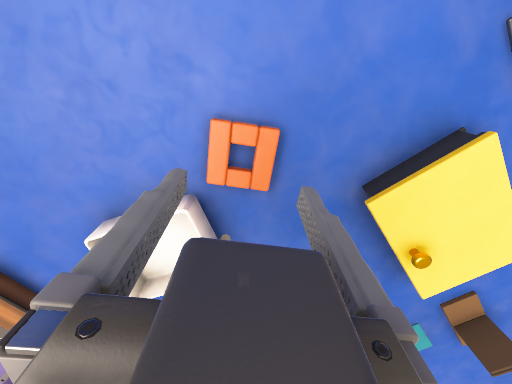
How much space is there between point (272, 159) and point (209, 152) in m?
0.068

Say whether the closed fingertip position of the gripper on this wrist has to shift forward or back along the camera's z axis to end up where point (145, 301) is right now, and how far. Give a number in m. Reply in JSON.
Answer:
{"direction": "back", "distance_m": 0.111}

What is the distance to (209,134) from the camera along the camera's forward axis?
0.250 m

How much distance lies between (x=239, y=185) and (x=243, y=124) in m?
0.068

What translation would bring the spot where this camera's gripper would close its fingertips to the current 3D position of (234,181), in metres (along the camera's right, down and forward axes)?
(-0.016, -0.009, 0.094)

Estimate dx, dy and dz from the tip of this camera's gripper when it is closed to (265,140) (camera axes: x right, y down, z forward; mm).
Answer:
(18, -51, 74)

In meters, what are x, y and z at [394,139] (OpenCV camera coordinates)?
(0.153, -0.058, 0.257)

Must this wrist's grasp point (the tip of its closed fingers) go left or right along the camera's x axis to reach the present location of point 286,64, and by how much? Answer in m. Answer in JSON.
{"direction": "right", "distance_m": 0.038}

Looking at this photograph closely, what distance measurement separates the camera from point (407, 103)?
0.240m

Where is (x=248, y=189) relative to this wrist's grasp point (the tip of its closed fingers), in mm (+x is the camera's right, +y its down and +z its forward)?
(0, 0, 112)

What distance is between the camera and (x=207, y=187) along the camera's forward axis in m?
0.278

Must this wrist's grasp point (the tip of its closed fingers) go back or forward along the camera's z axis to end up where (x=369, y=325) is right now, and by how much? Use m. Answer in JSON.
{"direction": "back", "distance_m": 0.107}

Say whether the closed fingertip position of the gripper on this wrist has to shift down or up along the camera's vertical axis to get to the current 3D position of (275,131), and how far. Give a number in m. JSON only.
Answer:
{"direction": "up", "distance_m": 0.059}

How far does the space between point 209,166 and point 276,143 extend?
76 millimetres

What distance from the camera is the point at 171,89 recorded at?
0.230m

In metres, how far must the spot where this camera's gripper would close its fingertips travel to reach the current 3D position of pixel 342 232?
0.076

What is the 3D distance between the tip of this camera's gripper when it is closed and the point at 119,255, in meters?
0.098

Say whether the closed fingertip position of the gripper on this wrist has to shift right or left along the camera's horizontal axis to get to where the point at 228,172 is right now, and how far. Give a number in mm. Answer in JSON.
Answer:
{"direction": "left", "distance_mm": 22}

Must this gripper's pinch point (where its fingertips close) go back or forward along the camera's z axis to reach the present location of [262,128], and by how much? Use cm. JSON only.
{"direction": "forward", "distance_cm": 6.9}

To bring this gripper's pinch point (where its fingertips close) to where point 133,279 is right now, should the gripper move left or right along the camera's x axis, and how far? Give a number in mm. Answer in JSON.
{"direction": "left", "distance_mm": 39}
